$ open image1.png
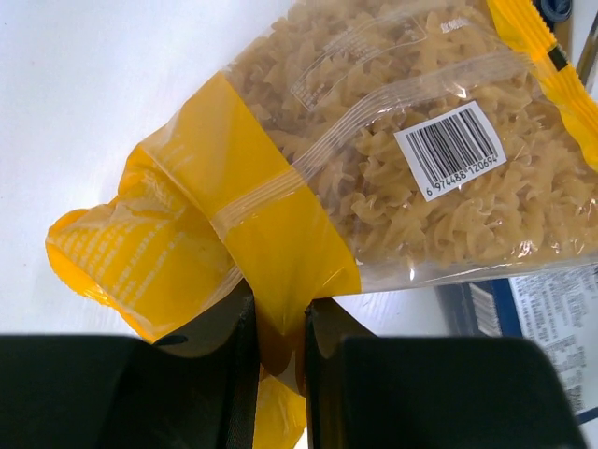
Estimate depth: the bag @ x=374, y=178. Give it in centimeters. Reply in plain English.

Somewhere near 13.5 cm.

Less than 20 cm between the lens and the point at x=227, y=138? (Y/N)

Y

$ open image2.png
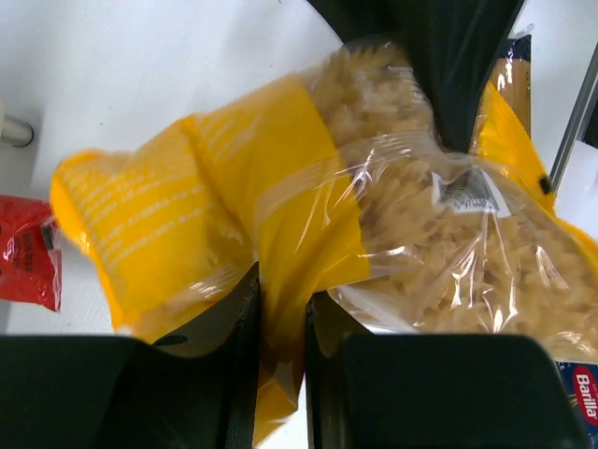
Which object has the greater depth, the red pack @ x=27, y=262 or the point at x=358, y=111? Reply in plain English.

That's the red pack @ x=27, y=262.

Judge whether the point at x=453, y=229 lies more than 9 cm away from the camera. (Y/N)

Y

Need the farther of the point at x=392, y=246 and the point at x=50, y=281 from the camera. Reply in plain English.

The point at x=50, y=281 is further.

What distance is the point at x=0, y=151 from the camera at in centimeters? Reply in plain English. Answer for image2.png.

It's roughly 34.1 cm from the lens.

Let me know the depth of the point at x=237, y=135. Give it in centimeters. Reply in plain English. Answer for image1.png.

Approximately 13.4 cm.

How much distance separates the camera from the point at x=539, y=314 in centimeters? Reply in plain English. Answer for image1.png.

Its depth is about 21.8 cm.

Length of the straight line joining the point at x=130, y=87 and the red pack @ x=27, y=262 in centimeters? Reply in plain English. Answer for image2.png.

My estimate is 19.1 cm.

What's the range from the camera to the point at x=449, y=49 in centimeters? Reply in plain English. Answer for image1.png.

Depth: 15.0 cm.

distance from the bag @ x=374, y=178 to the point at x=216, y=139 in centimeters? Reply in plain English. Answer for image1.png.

~5.9 cm

